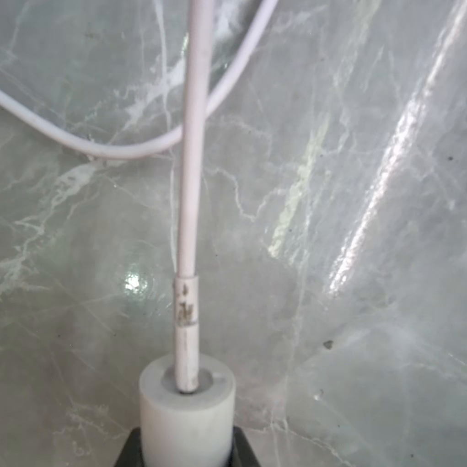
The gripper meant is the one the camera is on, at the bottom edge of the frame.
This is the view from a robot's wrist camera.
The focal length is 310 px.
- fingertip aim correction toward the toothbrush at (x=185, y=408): Left by 0.001 metres, up by 0.032 metres
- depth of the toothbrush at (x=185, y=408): 0.068 metres
